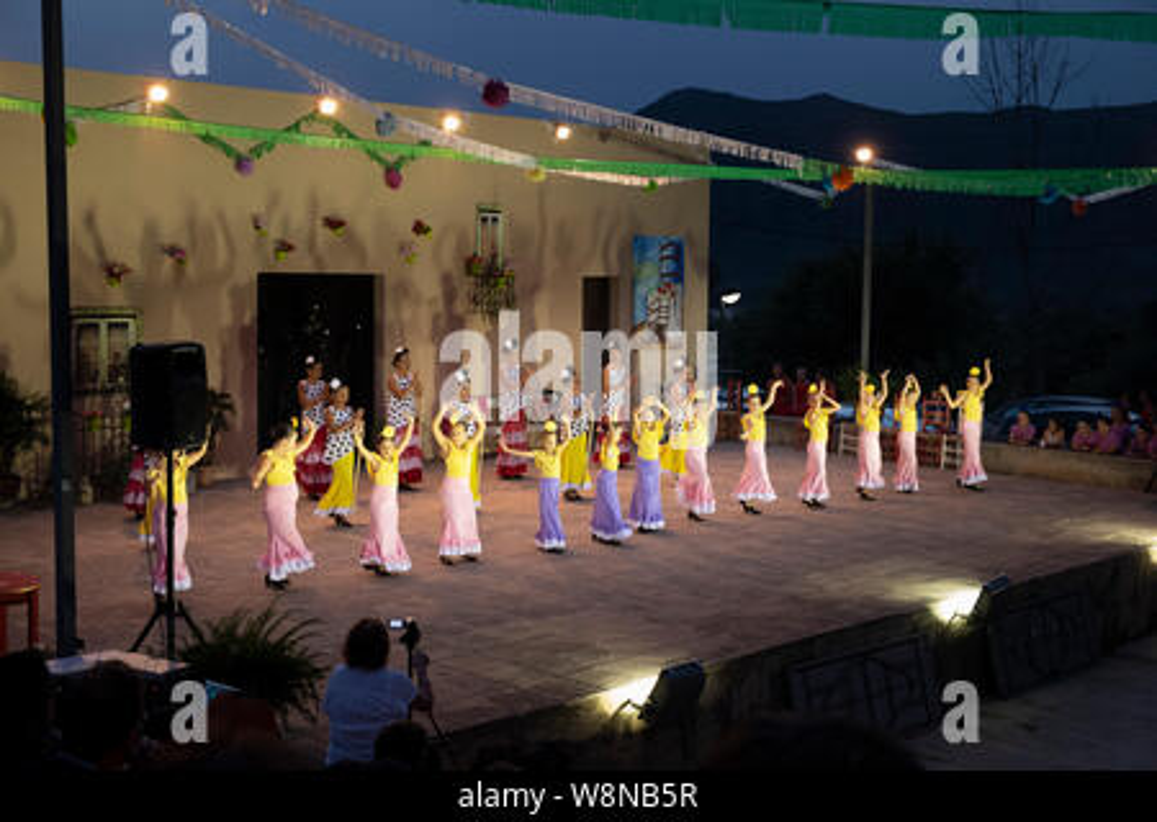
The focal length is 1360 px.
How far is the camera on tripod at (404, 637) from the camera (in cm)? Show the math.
Endpoints: (390, 618), (413, 650)
Actual size ≈ 17.5 cm
Apparent size = √((413 - 390)² + (650 - 618)²) = 39 px
Depth = focal length · actual size / apparent size = 1360 · 17.5 / 39 = 610.3 cm
